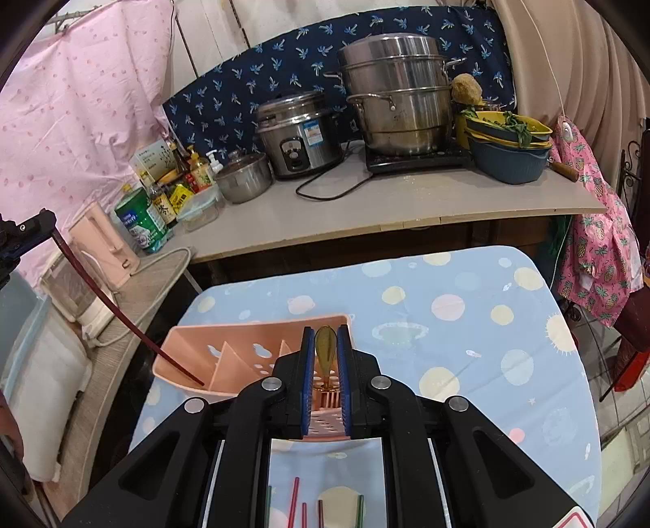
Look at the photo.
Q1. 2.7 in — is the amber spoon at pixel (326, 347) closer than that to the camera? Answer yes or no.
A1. no

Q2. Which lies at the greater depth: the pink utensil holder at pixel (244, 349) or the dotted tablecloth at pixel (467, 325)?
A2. The dotted tablecloth is the farther one.

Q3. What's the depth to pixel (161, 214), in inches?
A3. Pixel (161, 214) sits about 30.1 in away.

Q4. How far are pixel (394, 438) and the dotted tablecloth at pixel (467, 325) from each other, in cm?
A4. Around 28.9 cm.

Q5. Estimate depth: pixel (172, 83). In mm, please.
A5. Depth: 773 mm.

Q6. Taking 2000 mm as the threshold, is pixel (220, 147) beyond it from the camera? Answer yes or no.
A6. no

